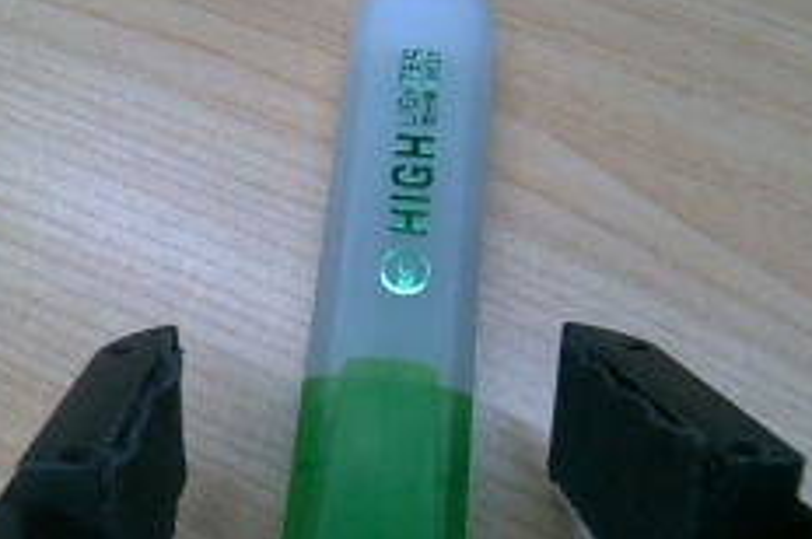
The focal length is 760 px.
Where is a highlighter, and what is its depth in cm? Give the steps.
Location: (404, 341)
Opposite edges: (308, 334), (473, 343)
Size in pixels = sqrt((473 - 308)**2 + (343 - 334)**2) = 165 px
Physical size ~ 2.4 cm
Depth = focal length * physical size / size in pixels = 760 * 2.4 / 165 = 11.1 cm
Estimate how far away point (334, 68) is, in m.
0.148
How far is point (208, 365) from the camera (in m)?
0.123
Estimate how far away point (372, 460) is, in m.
0.100
